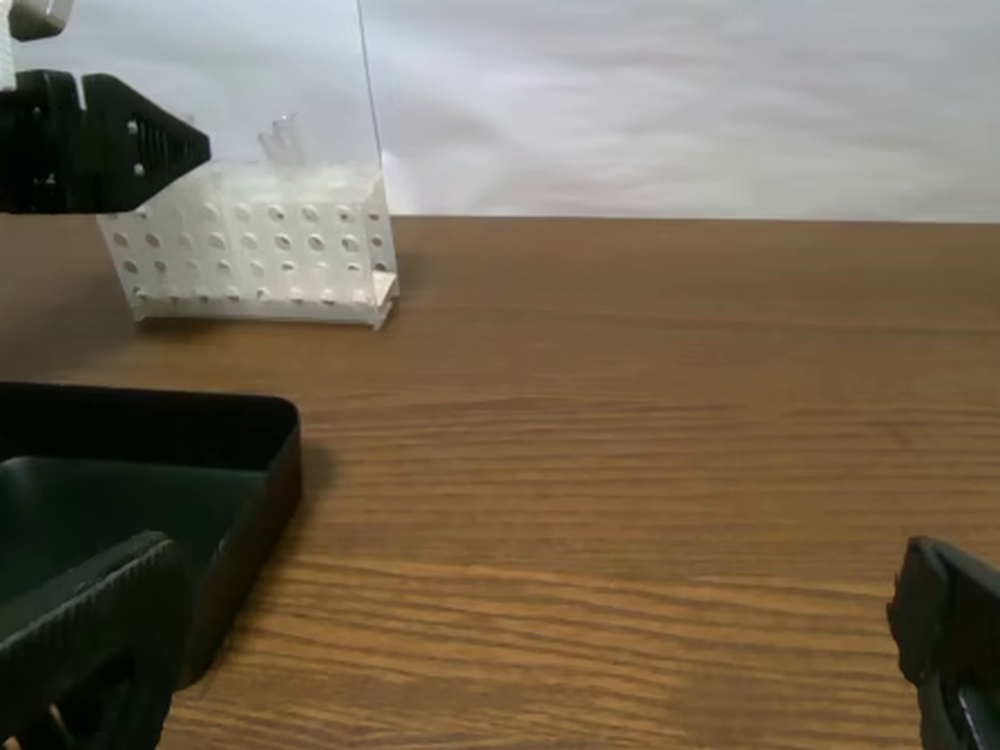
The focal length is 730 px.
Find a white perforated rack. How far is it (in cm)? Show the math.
Position in the image: (257, 244)
Opposite edges: (110, 245), (391, 245)
Size in pixels = 391 − 110 = 281 px
True size ≈ 18.6 cm
Distance from the camera = focal length × true size ÷ size in pixels = 730 × 18.6 ÷ 281 = 48.3 cm
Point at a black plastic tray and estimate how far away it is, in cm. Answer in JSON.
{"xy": [34, 472], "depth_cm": 36.8}
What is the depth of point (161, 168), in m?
0.403
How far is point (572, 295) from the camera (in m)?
0.517
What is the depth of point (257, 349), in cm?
46.8
